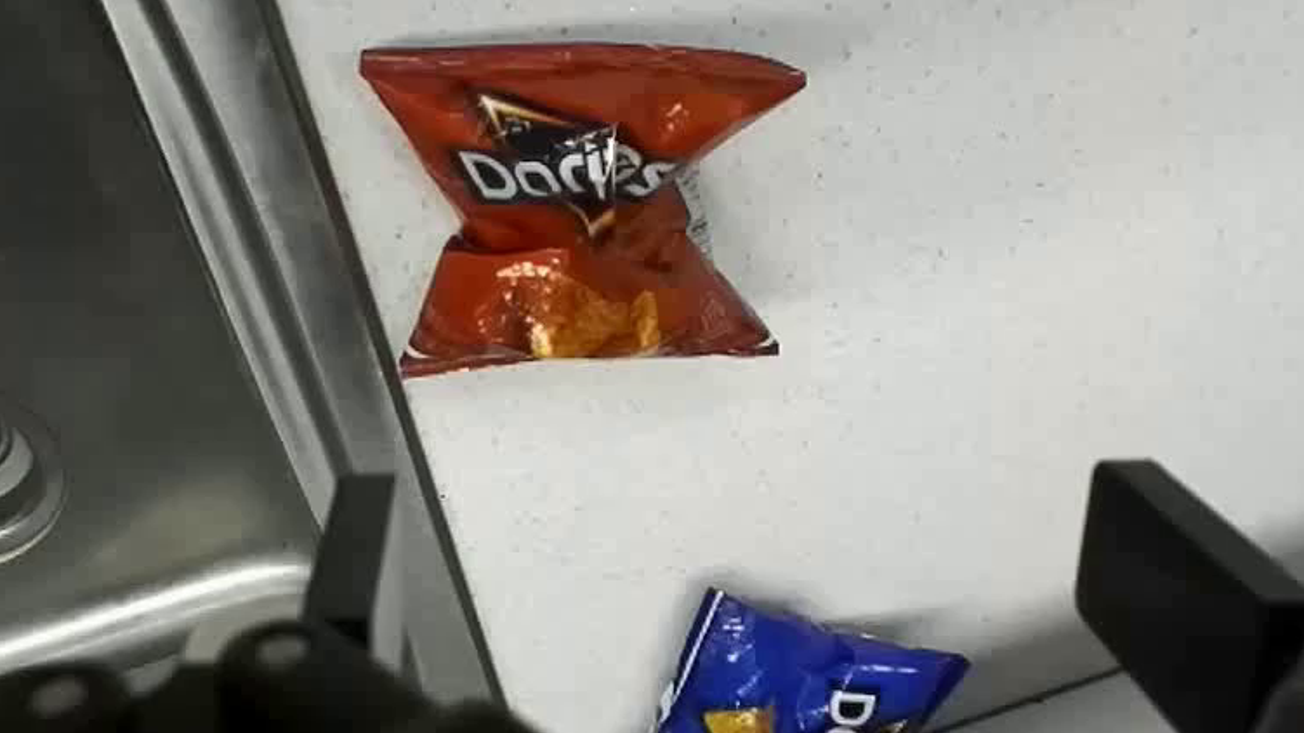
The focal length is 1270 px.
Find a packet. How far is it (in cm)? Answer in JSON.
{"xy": [565, 131], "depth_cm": 38.9}
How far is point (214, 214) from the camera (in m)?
0.43
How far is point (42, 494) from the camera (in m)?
0.65
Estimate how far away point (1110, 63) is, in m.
0.47
